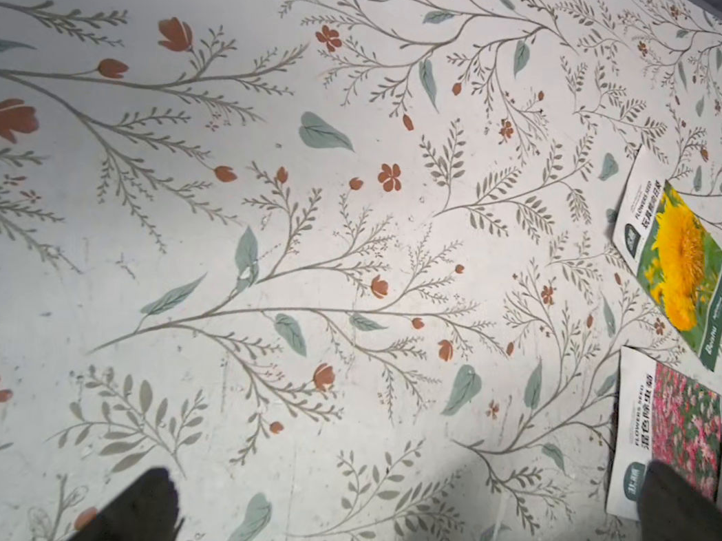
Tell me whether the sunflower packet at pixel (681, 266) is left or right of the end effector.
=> It's right for the sunflower packet at pixel (681, 266).
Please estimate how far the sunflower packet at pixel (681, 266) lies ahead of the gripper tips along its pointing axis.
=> Looks like 30.1cm.
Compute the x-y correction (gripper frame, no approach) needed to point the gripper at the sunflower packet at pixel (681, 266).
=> Move 25.9cm to the right and 13.3cm down.
